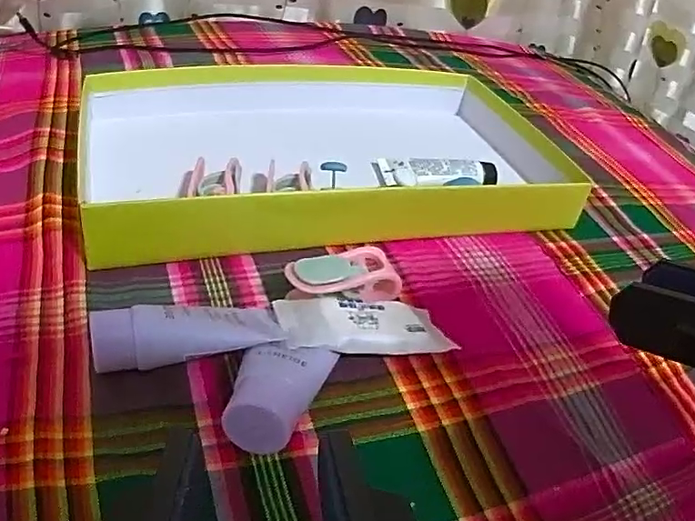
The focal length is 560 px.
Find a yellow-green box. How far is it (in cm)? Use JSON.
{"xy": [334, 232], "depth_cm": 26.3}
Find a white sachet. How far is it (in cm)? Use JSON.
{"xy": [361, 323], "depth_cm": 21.6}
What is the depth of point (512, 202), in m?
0.278
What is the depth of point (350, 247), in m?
0.273
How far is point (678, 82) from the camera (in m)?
0.708
